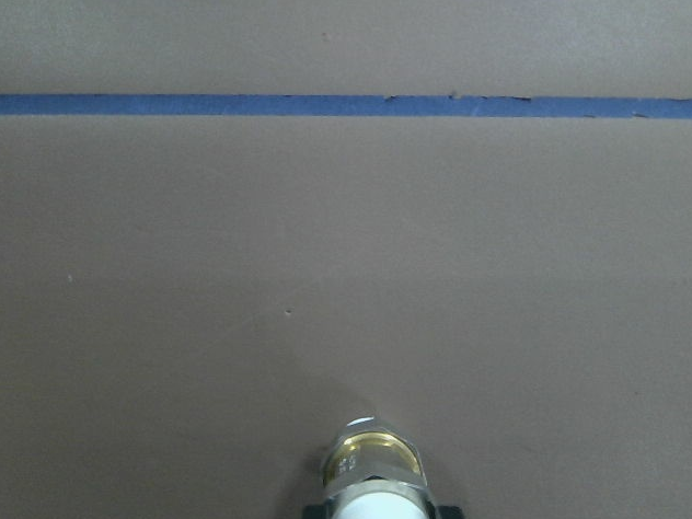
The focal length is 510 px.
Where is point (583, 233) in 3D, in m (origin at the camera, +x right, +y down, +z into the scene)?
(0.111, -0.012, 0.238)

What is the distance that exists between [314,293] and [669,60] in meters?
0.202

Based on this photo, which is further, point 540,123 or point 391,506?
point 540,123

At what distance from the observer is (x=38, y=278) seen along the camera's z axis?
0.234m

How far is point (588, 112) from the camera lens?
24.1cm

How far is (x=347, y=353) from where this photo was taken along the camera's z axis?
23.4 centimetres

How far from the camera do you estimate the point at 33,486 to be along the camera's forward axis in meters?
0.229

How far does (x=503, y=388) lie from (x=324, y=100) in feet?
0.516

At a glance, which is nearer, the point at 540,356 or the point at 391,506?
the point at 391,506

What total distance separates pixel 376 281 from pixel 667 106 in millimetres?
162

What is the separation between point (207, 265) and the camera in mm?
235

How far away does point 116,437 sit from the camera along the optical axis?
0.756 feet

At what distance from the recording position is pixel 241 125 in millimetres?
239

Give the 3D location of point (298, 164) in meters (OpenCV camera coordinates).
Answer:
(-0.022, -0.044, 0.238)

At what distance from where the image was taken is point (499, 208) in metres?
0.238

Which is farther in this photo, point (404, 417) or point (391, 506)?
point (404, 417)

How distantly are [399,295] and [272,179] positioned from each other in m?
0.080

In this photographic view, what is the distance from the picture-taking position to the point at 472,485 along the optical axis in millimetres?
231

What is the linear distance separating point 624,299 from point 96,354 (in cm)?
24.5

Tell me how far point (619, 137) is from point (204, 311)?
0.691ft

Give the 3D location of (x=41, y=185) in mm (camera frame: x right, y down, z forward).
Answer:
(-141, -34, 236)
